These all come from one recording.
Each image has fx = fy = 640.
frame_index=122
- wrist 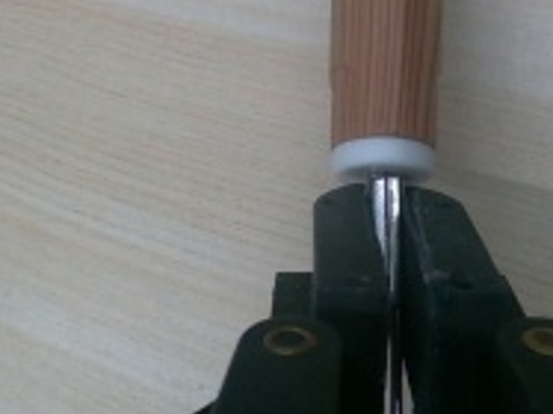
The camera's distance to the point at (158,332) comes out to 0.143 m.
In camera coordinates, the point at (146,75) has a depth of 0.153 m.
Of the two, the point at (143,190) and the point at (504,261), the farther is the point at (143,190).
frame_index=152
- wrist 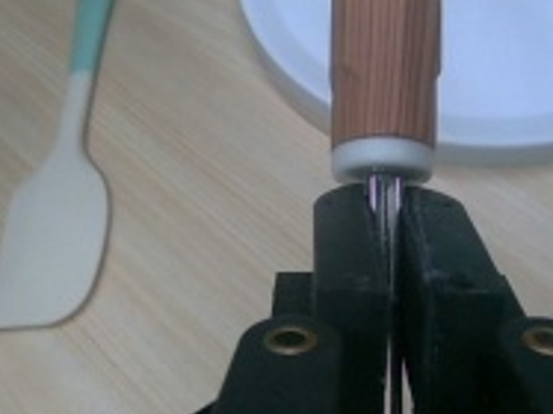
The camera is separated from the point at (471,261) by 0.081 m.
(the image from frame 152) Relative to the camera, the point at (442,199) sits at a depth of 0.101 m.
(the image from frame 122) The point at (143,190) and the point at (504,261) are 0.081 m apart.
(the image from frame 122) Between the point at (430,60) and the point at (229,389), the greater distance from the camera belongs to the point at (430,60).
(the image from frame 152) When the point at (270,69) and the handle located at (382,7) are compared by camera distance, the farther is the point at (270,69).
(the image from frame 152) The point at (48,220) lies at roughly 0.243 m from the camera.
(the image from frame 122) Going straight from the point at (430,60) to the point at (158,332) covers 0.085 m.
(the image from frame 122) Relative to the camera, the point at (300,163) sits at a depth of 0.137 m.
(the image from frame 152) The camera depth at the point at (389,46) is 0.094 m.
